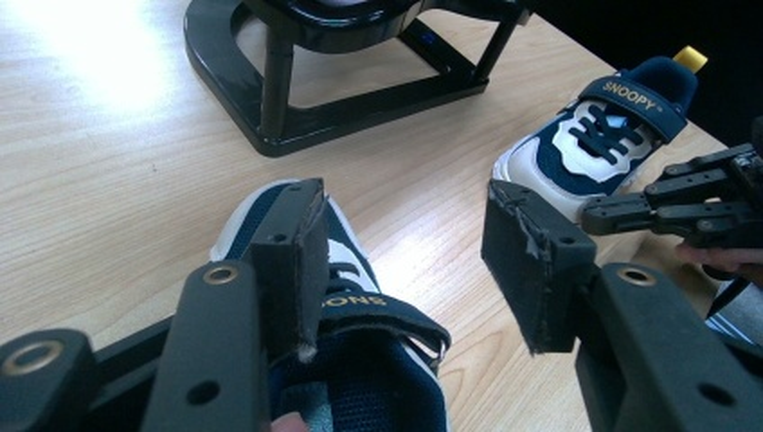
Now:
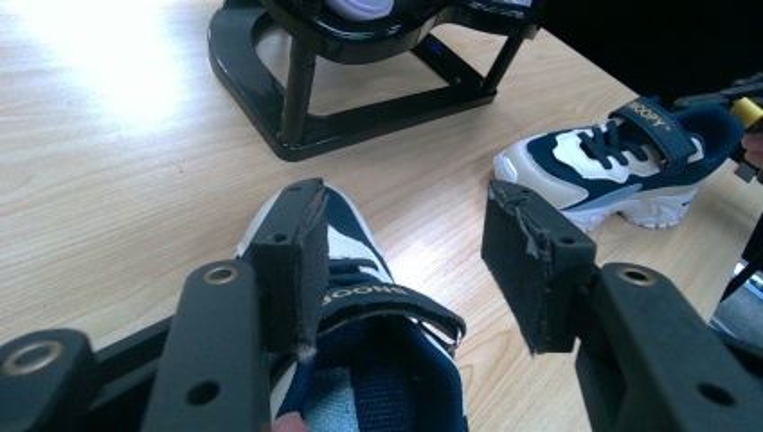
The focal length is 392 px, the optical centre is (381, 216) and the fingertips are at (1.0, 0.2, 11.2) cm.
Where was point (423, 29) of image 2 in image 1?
[409, 15]
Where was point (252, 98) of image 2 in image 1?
[231, 90]
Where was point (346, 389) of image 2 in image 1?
[323, 406]
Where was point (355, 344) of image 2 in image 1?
[334, 357]
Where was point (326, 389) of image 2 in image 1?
[302, 406]
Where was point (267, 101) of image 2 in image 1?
[247, 94]
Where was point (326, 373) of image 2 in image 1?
[301, 388]
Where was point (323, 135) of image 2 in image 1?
[305, 129]
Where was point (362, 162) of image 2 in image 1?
[347, 157]
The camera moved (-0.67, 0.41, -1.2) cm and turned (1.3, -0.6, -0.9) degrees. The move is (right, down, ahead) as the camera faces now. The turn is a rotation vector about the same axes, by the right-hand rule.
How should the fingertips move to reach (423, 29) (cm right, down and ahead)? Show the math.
Match in image 1: (409, 15)
Lens distortion: small
With the camera's turn undone = (409, 15) rotated by (-1.3, 0.6, 0.9) degrees = (416, 26)
Disparity in x = 416 - 423 = -7 px, too small to triangulate
Estimated depth ~ 26.0 cm
Right of the camera = (x - centre x) * depth / focal length = (423 - 381) * 26.0 / 392 = 2.8 cm
Down from the camera = (y - centre y) * depth / focal length = (29 - 216) * 26.0 / 392 = -12.4 cm
Offset = (right, down, depth) - fingertips = (2.8, -12.4, 26.0) - (1.0, 0.2, 11.2) = (1.8, -12.6, 14.8) cm
Between the fingers? no
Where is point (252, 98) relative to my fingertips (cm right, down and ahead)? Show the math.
Match in image 1: (231, 90)
Lens distortion: small, but the shift is too small to rely on once the turn is undone
Estimated depth ~ 30.4 cm
Right of the camera = (x - centre x) * depth / focal length = (252 - 381) * 30.4 / 392 = -10.0 cm
Down from the camera = (y - centre y) * depth / focal length = (98 - 216) * 30.4 / 392 = -9.2 cm
Offset = (right, down, depth) - fingertips = (-10.0, -9.2, 30.4) - (1.0, 0.2, 11.2) = (-11.0, -9.4, 19.2) cm
Between the fingers? no
